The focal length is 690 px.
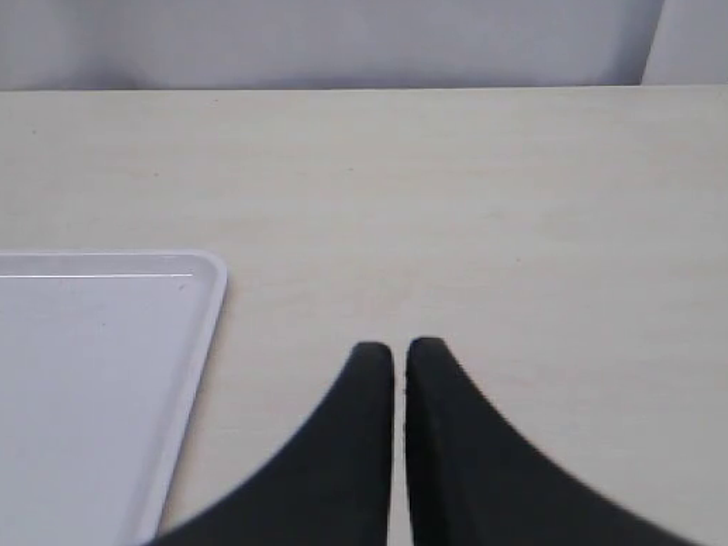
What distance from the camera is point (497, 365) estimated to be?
0.386 metres

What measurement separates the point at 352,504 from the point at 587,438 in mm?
305

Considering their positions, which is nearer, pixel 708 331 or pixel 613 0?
pixel 708 331

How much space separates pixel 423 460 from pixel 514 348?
312 millimetres

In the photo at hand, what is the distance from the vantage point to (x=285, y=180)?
552 millimetres

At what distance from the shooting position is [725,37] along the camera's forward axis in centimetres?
67.0

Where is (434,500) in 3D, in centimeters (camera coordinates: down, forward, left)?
(2.6, 8.0, -0.8)

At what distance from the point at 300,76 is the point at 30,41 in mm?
271

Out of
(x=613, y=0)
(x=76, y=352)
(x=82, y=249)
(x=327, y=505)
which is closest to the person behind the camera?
(x=327, y=505)

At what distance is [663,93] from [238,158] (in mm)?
428

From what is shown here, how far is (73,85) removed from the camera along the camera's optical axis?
2.380 feet

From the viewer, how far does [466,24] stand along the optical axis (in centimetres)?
68.5

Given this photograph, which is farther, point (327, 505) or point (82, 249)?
point (82, 249)

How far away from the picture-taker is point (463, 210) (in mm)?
513

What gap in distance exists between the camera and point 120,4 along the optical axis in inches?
26.53

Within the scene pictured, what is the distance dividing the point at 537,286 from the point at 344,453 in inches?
14.88

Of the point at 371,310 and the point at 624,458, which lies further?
the point at 371,310

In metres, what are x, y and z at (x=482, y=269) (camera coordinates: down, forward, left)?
(-0.002, 0.455, -0.078)

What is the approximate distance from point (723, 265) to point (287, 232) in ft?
0.960

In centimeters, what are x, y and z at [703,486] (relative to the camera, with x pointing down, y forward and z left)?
(9.7, 32.5, -15.5)

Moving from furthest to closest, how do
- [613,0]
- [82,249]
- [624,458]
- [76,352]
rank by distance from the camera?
[613,0], [82,249], [76,352], [624,458]

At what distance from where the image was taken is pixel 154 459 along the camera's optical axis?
1.120 feet

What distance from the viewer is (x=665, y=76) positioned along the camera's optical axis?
2.284 ft
